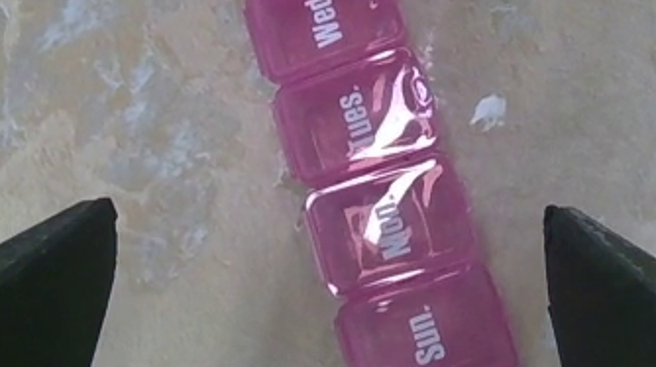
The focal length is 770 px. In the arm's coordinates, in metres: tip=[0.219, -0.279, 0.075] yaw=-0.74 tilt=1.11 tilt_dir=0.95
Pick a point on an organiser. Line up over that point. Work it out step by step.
Organiser: at (421, 318)
Going straight down, the gripper lands at: (371, 246)
Gap right in the image ≈ 0.011 m
Gap up in the image ≈ -0.017 m
Image right, in the arm's axes = (cos(yaw), sin(yaw)) = (cos(-0.74), sin(-0.74)) = (0.738, -0.674)
Image up, in the arm's axes = (-sin(yaw), cos(yaw)) = (0.674, 0.738)
Move = gap right × image right + gap up × image up = 0.011 × (0.738, -0.674) + (-0.017) × (0.674, 0.738) = (-0.003, -0.020) m
New position = tip + move = (0.219, -0.279) + (-0.003, -0.020) = (0.216, -0.299) m
Distance to move = √((-0.003)² + (-0.020)²) = 0.02022 m
Lined up already (within 0.02 m)? 0.02022 ≥ 0.02, so no
